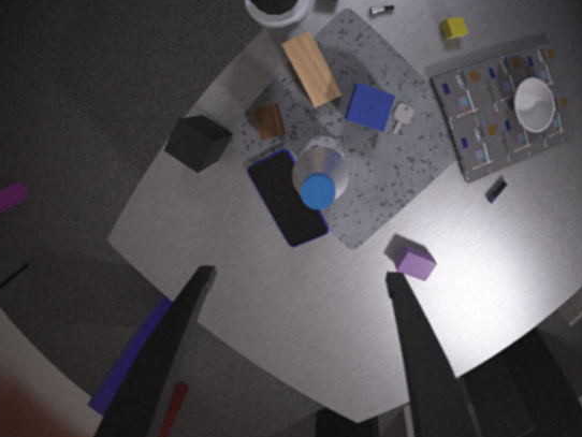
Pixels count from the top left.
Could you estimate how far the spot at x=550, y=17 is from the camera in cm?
24.7
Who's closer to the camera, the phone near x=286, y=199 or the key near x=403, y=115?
key
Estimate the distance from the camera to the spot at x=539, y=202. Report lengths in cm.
37.6
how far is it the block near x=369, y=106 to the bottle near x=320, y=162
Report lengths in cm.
12.5
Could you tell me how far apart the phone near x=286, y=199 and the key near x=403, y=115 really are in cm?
21.2
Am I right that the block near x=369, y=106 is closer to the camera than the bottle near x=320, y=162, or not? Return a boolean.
False
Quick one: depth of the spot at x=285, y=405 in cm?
198.1
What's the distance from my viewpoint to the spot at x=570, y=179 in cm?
34.7
